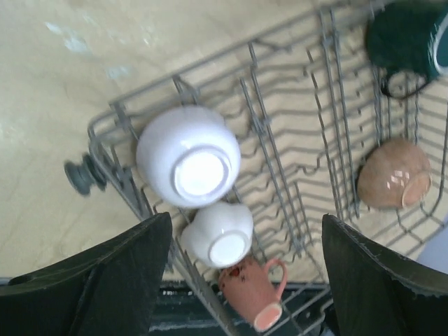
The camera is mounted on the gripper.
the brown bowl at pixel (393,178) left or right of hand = right
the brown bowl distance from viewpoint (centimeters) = 45.6
